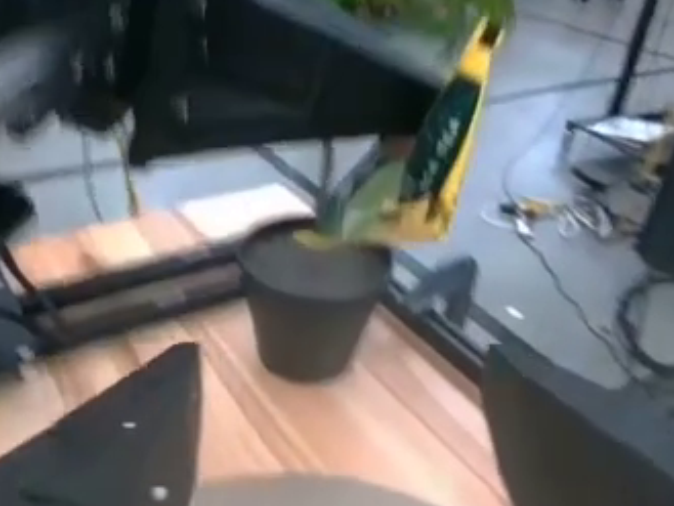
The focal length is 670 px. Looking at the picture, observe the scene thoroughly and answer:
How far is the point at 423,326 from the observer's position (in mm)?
588

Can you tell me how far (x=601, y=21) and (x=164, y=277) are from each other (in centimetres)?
494.5

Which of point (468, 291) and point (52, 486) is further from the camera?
point (468, 291)

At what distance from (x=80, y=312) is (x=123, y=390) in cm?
50.6

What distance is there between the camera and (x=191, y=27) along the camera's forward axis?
138 mm

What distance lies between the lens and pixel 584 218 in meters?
2.678

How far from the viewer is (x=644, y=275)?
7.741ft

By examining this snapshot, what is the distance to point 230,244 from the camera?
2.163 feet

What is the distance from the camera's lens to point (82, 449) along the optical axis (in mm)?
65

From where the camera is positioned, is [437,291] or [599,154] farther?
[599,154]

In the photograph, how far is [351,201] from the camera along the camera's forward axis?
0.563ft

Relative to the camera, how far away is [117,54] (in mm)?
135

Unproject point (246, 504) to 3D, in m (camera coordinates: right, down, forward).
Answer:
(-0.059, 0.163, 0.425)

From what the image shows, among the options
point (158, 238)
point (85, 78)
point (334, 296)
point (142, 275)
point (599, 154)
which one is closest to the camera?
point (85, 78)

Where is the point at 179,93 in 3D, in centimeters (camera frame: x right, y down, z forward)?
(-3.5, -3.5, 14.2)

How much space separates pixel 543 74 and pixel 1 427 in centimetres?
410.8

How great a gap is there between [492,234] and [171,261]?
203.5 centimetres

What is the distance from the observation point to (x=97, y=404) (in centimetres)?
7.7

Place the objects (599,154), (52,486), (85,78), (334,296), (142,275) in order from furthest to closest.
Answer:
(599,154) > (142,275) > (334,296) > (85,78) > (52,486)

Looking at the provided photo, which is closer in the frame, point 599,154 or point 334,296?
point 334,296

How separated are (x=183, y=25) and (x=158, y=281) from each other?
49.0cm

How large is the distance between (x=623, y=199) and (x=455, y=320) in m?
2.445

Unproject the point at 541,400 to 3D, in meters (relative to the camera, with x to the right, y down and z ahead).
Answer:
(0.026, 0.019, 0.088)
